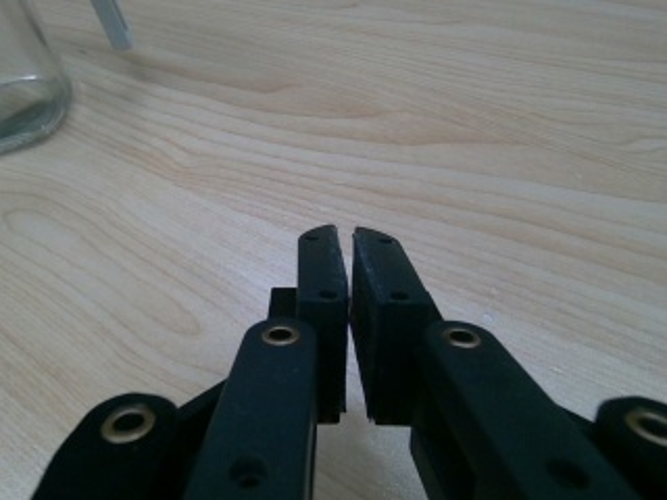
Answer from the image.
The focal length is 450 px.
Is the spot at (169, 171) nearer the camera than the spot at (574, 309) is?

No.

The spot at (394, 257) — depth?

93mm.

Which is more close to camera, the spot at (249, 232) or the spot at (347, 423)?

The spot at (347, 423).

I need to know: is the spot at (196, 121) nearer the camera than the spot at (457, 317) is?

No.

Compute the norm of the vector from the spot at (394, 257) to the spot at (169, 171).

136mm.

